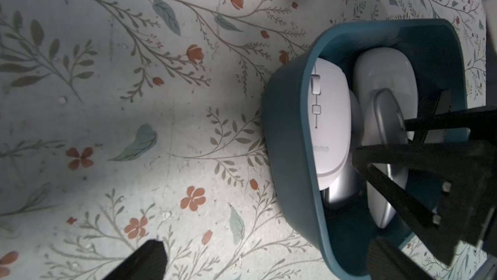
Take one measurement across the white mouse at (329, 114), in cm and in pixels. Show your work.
Physical size ≈ 8.5 cm
Edge pixels: (323, 59), (336, 178)
Size in the image = √((336 - 323)² + (178 - 59)²) = 120 px
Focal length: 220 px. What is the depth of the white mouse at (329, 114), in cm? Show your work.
Distance from the camera = focal length × physical size / size in the image = 220 × 8.5 / 120 = 15.6 cm
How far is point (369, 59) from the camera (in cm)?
21.5
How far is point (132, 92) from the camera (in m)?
0.13
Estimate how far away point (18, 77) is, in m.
0.10
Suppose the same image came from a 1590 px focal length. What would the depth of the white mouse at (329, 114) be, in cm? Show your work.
Distance from the camera = focal length × physical size / size in the image = 1590 × 8.5 / 120 = 112.6 cm
